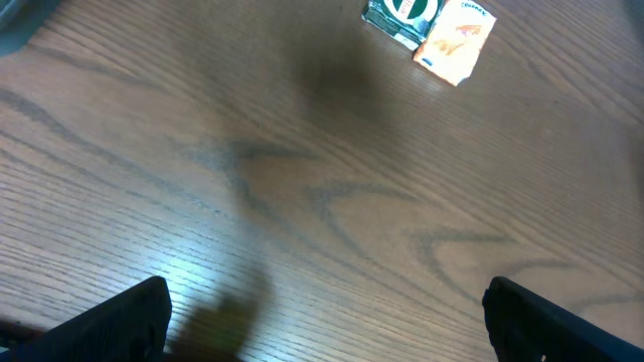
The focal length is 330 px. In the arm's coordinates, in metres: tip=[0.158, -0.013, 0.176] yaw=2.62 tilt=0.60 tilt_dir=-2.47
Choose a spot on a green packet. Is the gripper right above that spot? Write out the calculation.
Green packet: pixel (404, 18)
Spot straight below the gripper: (267, 241)
Offset right in the picture ≈ 0.113 m
Offset up in the picture ≈ 0.200 m
Picture right, in the arm's axes = (cos(yaw), sin(yaw)) = (cos(2.62), sin(2.62)) = (-0.867, 0.498)
Picture up, in the arm's axes = (-sin(yaw), cos(yaw)) = (-0.498, -0.867)
Move = offset right × picture right + offset up × picture up = 0.113 × (-0.867, 0.498) + 0.200 × (-0.498, -0.867) = (-0.198, -0.117) m
Goal = tip + move = (0.158, -0.013) + (-0.198, -0.117) = (-0.040, -0.130) m
Distance to move = √((-0.198)² + (-0.117)²) = 0.230 m
Lined up (within 0.02 m)? 0.230 ≥ 0.02, so no
